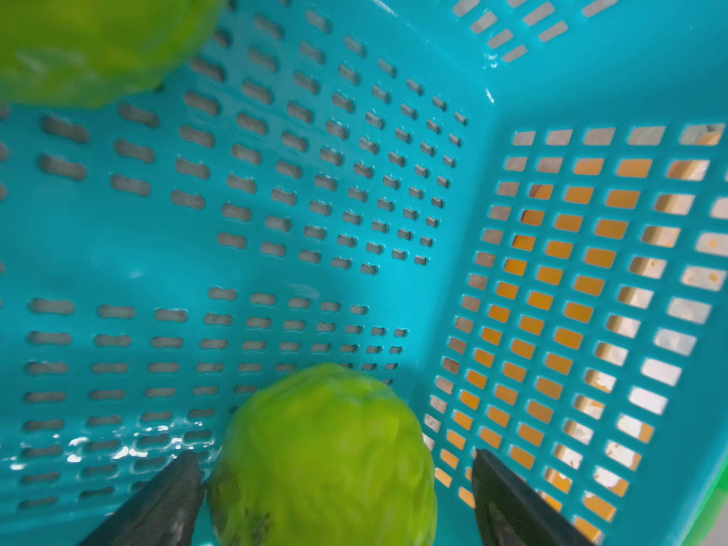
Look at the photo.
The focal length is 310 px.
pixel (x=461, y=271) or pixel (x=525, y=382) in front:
Pixel (x=525, y=382)
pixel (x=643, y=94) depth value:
4.7 inches
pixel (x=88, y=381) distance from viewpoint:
3.4 inches
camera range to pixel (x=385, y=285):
5.7 inches
